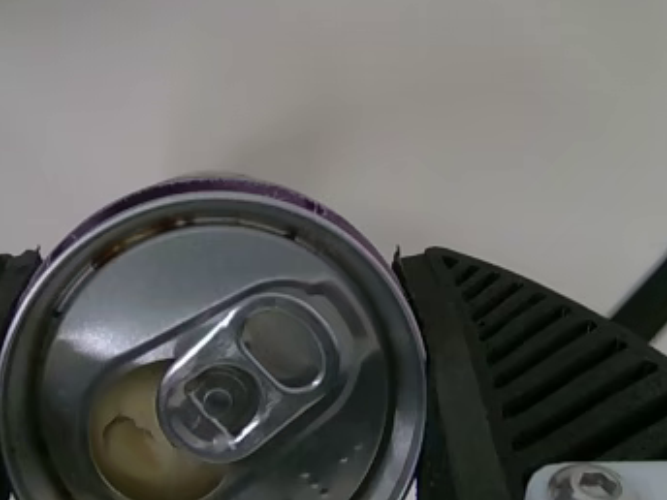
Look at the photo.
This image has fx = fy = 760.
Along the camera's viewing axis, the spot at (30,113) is 283 mm out.
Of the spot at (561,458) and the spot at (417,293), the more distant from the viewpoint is the spot at (417,293).
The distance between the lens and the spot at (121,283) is 94 mm.
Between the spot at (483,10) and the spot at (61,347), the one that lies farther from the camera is the spot at (483,10).
